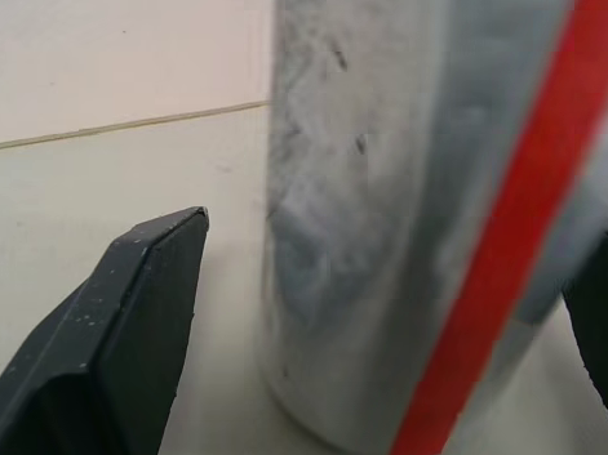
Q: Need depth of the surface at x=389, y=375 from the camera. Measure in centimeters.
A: From where the picture was taken, the surface at x=389, y=375 is about 7.4 cm away.
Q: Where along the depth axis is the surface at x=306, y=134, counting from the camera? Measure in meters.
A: Measured from the camera, the surface at x=306, y=134 is 0.069 m away.
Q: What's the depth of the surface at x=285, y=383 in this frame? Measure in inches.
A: Looking through the camera, the surface at x=285, y=383 is about 3.5 in away.
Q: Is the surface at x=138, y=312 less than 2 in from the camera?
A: no
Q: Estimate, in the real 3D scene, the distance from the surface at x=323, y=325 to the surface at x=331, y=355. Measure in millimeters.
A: The surface at x=331, y=355 lies at a distance from the surface at x=323, y=325 of about 5 mm.
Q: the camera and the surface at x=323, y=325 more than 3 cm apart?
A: yes
